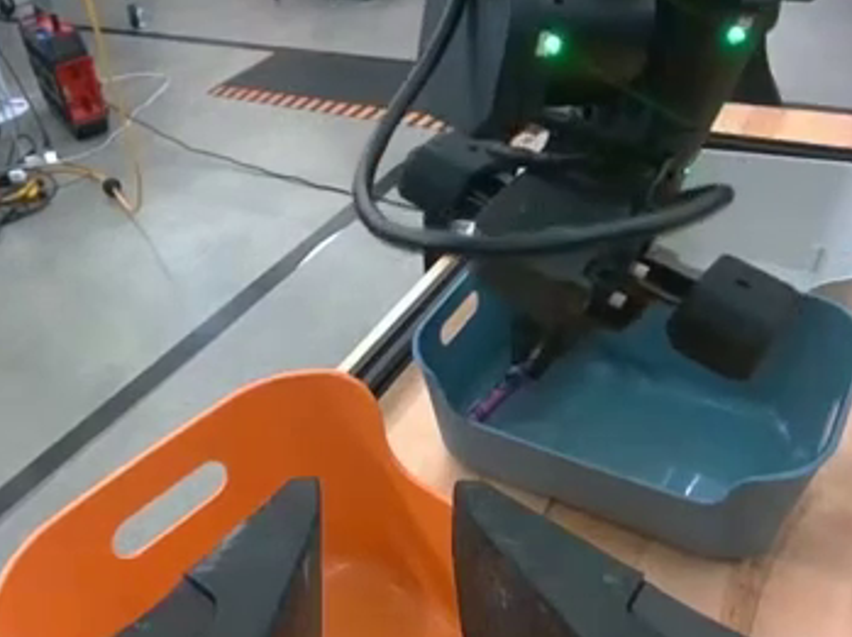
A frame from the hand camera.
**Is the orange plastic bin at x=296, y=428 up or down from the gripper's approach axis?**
Down.

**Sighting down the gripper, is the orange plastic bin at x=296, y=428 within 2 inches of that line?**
No.

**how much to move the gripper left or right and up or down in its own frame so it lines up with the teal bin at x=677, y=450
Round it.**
8 inches right and 5 inches down.

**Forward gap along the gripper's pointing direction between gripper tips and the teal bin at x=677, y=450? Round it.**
12 inches.

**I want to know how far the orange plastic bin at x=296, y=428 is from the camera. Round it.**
15 inches.

